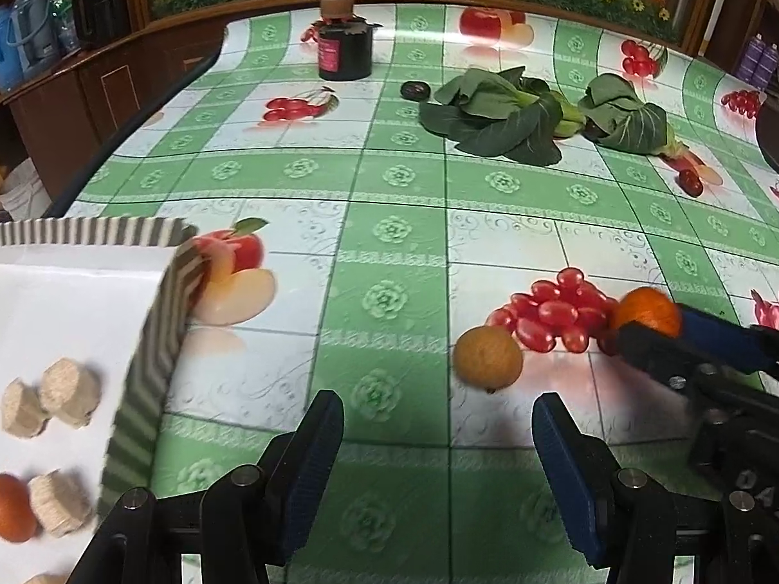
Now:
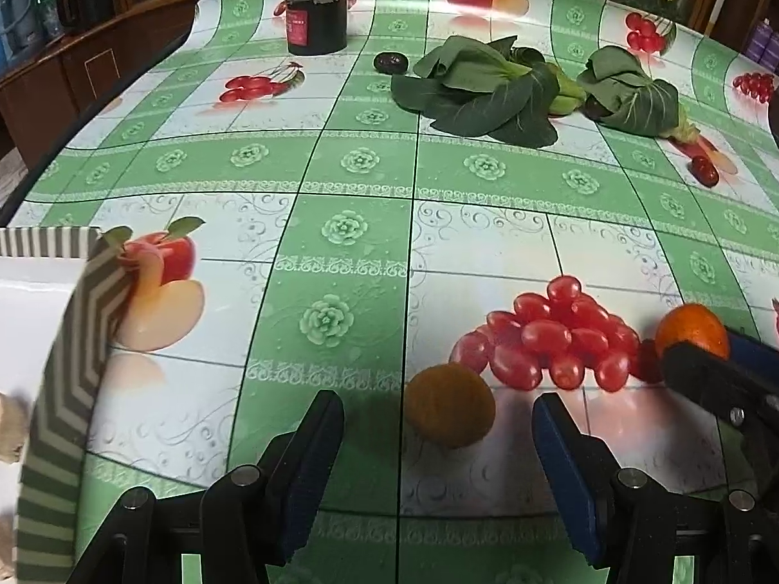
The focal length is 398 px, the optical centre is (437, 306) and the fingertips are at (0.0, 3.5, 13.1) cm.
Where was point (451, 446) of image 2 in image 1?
[488, 392]
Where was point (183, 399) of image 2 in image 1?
[263, 362]
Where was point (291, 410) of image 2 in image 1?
[359, 367]
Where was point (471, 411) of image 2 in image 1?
[503, 366]
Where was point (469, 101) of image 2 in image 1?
[487, 127]
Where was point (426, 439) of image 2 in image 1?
[468, 388]
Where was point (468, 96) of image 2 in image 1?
[486, 122]
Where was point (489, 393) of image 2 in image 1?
[517, 352]
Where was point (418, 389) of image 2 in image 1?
[460, 349]
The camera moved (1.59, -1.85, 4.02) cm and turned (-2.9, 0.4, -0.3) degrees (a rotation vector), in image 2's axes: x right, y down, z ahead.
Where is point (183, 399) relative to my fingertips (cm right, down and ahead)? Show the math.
In image 1: (263, 362)
Lens distortion: too large to triangulate
Estimated depth ≈ 12.3 cm
Right of the camera ≈ -9.4 cm
Down from the camera ≈ 3.5 cm
Offset = (right, down, depth) − fingertips = (-9.4, 3.5, 12.3) − (0.0, 3.5, 13.1) = (-9.4, 0.0, -0.8) cm
Would closing now pinch that exact spot? no
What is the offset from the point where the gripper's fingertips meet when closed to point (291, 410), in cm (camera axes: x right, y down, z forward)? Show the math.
In image 1: (359, 367)
Lens distortion: too large to triangulate
Estimated depth ≈ 12.7 cm
Right of the camera ≈ -5.0 cm
Down from the camera ≈ 3.6 cm
Offset = (right, down, depth) − fingertips = (-5.0, 3.6, 12.7) − (0.0, 3.5, 13.1) = (-5.0, 0.1, -0.4) cm
Would closing now pinch that exact spot? maybe
